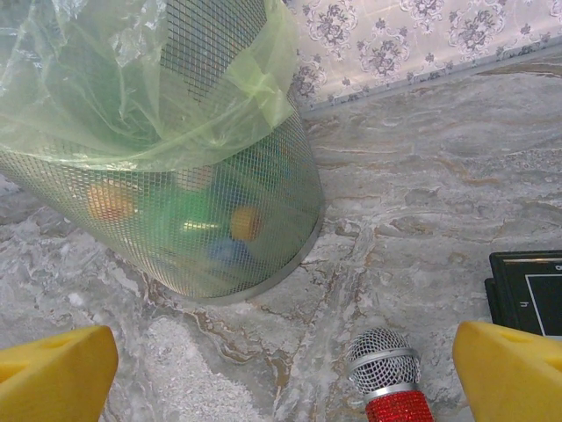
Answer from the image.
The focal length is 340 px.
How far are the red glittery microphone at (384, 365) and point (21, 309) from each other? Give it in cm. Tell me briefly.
Roughly 47.1 centimetres in a straight line.
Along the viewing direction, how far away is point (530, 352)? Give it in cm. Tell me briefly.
Maybe 7.2 centimetres.
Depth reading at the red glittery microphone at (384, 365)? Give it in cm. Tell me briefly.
The depth is 21.7 centimetres.
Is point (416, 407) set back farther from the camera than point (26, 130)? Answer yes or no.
yes
